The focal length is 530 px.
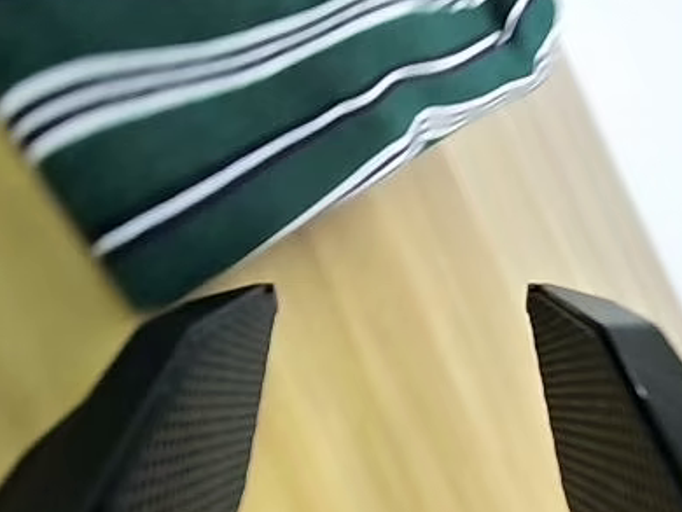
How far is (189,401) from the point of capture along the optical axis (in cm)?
6.6

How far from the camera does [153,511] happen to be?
6.0 cm

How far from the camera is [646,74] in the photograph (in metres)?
0.544

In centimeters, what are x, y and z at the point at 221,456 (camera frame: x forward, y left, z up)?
(7.7, 1.7, -2.9)

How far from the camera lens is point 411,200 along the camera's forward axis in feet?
0.727

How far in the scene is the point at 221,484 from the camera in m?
0.077

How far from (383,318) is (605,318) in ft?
0.374

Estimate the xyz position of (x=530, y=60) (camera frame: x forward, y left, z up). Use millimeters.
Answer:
(247, -88, 91)

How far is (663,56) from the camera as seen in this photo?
0.534 metres

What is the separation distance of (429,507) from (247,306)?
0.402 feet

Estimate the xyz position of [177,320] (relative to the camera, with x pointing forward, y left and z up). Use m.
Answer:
(0.074, 0.023, -0.009)

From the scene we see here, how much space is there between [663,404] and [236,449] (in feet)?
0.196

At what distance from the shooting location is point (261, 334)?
9.4 centimetres

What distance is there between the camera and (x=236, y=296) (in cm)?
8.6

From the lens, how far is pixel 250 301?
89 mm
